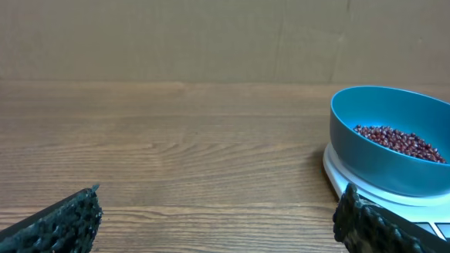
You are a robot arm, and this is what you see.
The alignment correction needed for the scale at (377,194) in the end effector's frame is 7 in right and 5 in down.
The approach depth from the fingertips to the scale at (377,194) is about 5 in.
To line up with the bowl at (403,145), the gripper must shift right.
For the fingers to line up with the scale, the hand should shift 7 in right.
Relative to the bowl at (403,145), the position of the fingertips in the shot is lower.
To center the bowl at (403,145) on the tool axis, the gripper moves 9 in right and 4 in down.
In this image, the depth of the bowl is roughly 13 in.
